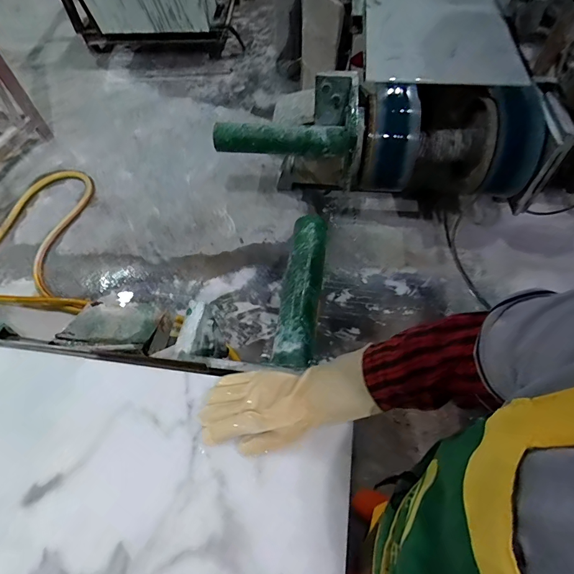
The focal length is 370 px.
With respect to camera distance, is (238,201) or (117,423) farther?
(238,201)

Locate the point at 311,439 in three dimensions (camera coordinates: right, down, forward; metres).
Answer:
(0.035, 0.218, 0.534)

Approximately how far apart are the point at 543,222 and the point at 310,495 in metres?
1.699

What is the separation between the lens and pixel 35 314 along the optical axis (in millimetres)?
1506

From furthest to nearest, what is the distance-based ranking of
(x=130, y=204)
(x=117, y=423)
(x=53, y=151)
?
(x=53, y=151) → (x=130, y=204) → (x=117, y=423)

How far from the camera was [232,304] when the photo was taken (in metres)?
1.566

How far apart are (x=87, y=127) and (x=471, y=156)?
206.5 centimetres

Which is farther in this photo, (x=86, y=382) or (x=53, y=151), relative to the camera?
(x=53, y=151)

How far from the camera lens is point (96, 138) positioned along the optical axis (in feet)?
6.971

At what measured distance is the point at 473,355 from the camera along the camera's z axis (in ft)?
1.104

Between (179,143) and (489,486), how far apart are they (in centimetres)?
222.6

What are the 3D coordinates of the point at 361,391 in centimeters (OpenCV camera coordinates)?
(9.5, 13.3, 47.4)

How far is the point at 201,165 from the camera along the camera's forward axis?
202.5cm

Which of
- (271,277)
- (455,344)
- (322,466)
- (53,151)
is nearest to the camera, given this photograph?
(455,344)

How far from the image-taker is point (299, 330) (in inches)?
29.92

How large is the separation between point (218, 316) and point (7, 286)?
960 mm

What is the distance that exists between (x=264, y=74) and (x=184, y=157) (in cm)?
84.6

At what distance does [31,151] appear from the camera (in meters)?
2.097

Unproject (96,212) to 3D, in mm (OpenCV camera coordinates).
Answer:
(-952, -371, 1867)

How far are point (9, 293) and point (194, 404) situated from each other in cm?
148.4

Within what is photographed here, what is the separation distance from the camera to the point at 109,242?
1756mm

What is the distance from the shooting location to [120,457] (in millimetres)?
556

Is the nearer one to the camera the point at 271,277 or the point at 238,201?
the point at 271,277
